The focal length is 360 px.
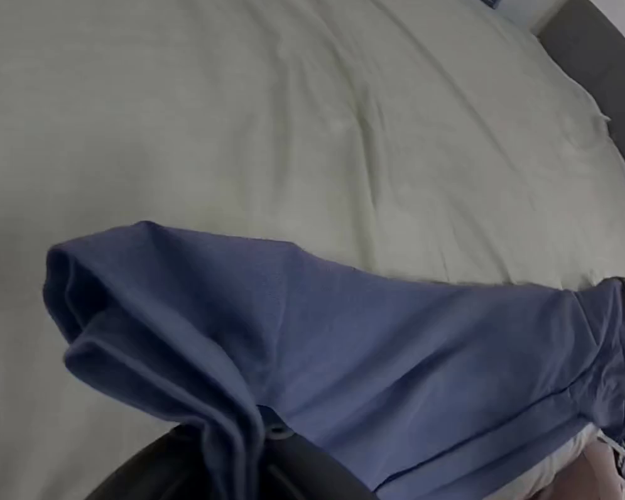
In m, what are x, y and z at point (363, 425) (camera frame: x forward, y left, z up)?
(0.200, -0.035, -0.104)

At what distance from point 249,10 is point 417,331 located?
12.88 inches

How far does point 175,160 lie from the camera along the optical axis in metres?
0.20

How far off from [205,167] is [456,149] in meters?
0.27

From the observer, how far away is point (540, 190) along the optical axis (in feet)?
1.46

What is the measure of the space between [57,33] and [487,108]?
0.52m

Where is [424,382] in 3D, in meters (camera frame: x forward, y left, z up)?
(0.228, -0.079, -0.087)

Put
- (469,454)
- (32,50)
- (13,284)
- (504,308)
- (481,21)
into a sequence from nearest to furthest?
(13,284) < (32,50) < (469,454) < (504,308) < (481,21)

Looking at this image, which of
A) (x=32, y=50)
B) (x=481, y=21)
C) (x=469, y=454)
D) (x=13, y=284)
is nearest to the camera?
(x=13, y=284)

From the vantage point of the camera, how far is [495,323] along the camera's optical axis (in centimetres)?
28.8

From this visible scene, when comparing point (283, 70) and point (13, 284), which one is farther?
point (283, 70)

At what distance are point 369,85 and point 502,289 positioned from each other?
0.23 metres

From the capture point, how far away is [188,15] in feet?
0.87

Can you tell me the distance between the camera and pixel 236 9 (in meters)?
0.30

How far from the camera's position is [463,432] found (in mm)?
253

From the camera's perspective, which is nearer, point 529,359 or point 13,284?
point 13,284

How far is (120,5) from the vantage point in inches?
9.34

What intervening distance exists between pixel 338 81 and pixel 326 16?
0.13 m

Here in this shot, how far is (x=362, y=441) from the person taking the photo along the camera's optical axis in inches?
7.72

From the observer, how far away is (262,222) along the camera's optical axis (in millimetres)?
215

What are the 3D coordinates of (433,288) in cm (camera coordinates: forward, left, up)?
(26.1, -9.1, -2.8)

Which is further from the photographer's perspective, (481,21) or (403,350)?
(481,21)

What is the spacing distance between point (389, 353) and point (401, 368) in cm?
1.4
